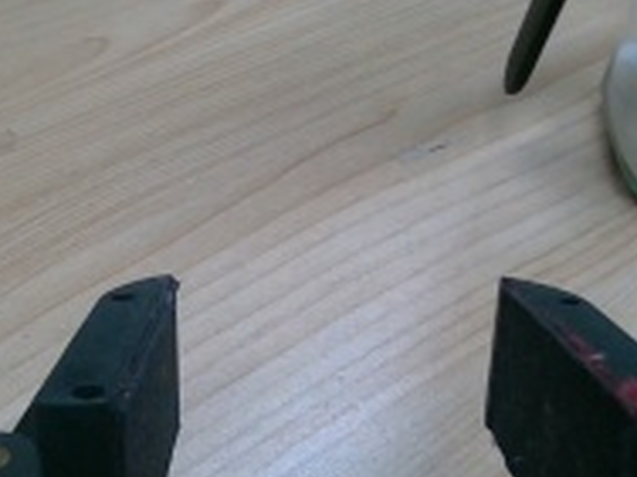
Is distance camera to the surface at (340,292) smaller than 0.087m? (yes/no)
no

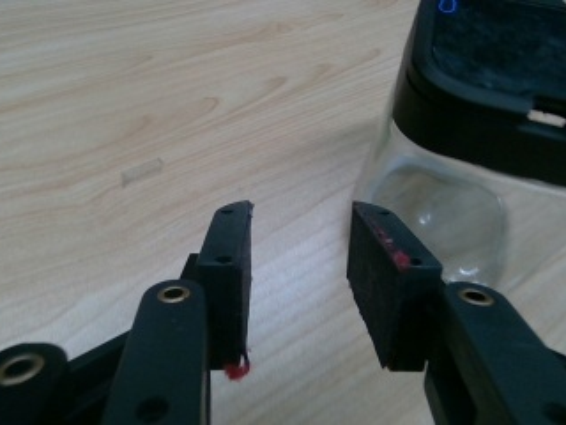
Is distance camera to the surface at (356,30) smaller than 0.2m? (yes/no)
no

